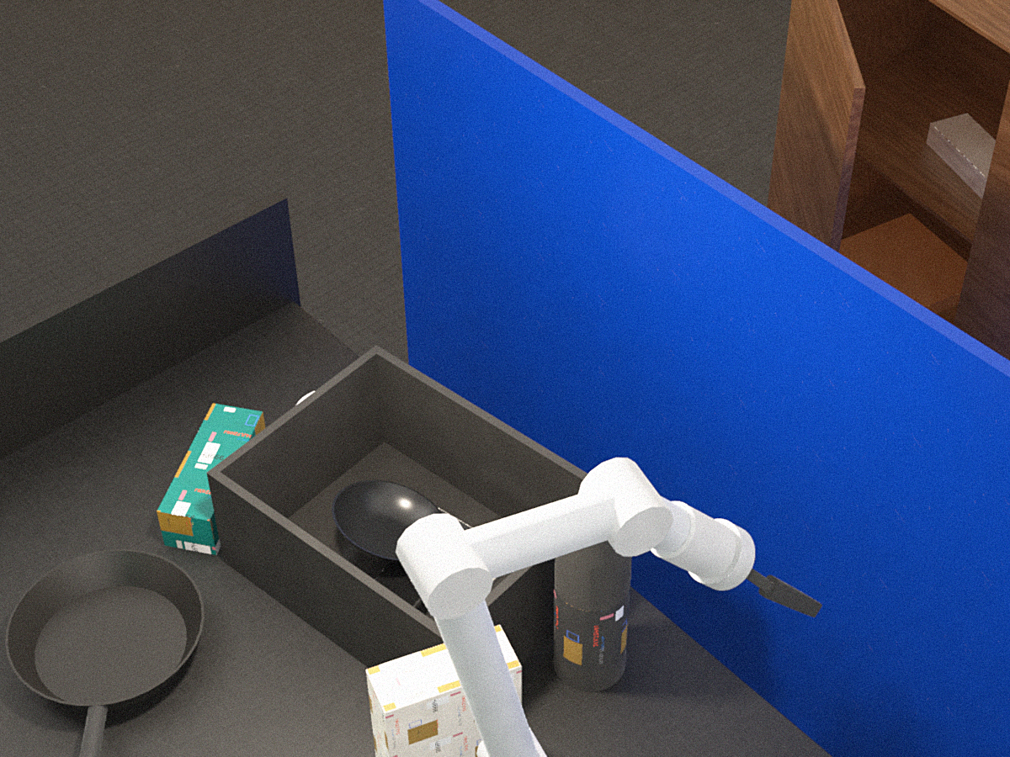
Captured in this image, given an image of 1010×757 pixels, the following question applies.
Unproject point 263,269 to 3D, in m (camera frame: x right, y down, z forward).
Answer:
(-0.352, -0.159, 2.504)

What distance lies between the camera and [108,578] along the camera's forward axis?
2183 mm

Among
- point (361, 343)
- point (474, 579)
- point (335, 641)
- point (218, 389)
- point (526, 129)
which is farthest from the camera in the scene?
point (361, 343)

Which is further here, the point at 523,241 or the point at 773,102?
the point at 773,102

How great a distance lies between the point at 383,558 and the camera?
2125 mm

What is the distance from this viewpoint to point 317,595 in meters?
2.078

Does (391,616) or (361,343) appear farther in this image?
(361,343)

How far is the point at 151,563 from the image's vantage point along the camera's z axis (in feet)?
7.130

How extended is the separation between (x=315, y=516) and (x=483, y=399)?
1.775 feet

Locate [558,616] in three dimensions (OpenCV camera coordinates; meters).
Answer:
(0.063, 0.279, 2.005)

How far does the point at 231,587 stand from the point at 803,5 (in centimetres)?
113.9

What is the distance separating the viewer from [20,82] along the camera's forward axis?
4.361 metres

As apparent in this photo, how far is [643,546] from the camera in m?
1.579

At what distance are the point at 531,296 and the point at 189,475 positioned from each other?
56.4 cm

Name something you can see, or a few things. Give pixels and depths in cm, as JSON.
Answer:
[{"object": "bowl", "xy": [379, 516], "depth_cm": 222.9}, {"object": "pan", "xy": [104, 632], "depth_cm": 213.4}]

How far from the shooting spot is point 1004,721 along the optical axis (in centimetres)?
207.9

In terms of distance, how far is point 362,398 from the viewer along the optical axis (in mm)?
2274

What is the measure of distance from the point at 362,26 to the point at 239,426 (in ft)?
8.006
